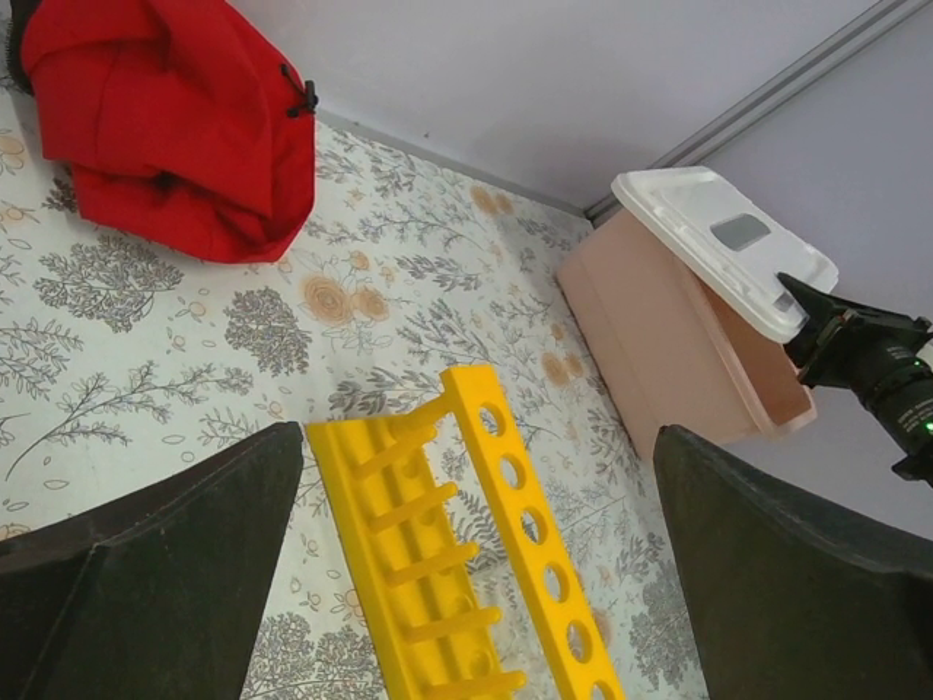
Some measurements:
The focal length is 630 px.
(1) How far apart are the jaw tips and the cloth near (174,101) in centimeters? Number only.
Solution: 30.7
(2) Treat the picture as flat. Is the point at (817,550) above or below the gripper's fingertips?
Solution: below
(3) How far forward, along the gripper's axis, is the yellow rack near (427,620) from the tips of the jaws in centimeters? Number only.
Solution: 3.4
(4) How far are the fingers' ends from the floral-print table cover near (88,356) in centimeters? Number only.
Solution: 24.7
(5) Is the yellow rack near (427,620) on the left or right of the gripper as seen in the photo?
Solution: left
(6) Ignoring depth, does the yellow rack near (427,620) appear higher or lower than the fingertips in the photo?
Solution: lower
